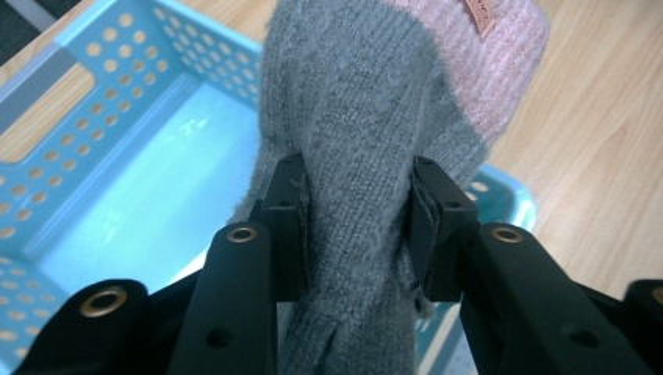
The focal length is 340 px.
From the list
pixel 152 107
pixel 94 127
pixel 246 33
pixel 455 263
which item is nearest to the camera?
pixel 455 263

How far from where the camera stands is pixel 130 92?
0.266 m

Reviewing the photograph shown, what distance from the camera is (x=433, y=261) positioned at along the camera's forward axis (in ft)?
0.262

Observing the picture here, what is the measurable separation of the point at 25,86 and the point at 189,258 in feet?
0.487

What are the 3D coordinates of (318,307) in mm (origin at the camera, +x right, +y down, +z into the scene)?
(-4, 31, 89)

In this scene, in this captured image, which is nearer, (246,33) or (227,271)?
(227,271)

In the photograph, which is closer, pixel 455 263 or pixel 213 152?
pixel 455 263

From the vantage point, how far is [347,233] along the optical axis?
0.293ft

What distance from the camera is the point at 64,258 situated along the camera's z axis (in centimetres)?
25.3

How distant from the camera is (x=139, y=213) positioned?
263mm

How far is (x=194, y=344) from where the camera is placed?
0.049 m

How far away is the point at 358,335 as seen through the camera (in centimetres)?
8.8

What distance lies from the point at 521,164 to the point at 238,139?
22.7cm

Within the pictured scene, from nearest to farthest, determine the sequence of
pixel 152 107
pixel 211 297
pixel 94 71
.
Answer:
pixel 211 297
pixel 94 71
pixel 152 107

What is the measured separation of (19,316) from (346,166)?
8.72 inches

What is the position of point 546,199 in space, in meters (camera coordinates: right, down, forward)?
(0.162, 0.009, 0.254)

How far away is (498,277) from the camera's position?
62mm

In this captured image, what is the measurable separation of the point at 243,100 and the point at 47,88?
128 mm

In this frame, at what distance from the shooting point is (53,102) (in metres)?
0.299

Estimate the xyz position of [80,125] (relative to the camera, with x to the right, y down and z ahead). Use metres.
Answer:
(-0.184, -0.045, 0.246)

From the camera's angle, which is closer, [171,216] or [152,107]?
[171,216]

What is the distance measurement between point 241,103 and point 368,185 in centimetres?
22.8
